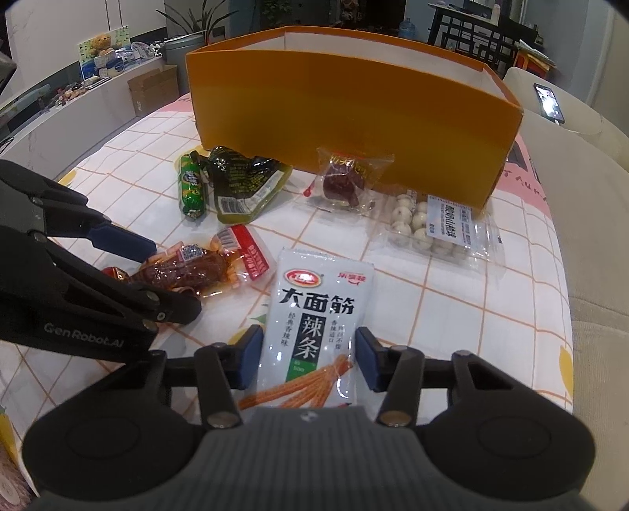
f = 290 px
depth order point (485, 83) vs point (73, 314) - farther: point (485, 83)
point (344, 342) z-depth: 0.141 metres
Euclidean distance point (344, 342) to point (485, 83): 0.345 metres
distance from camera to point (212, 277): 0.180 metres
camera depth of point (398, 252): 0.210 metres
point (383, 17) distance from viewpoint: 3.793 metres
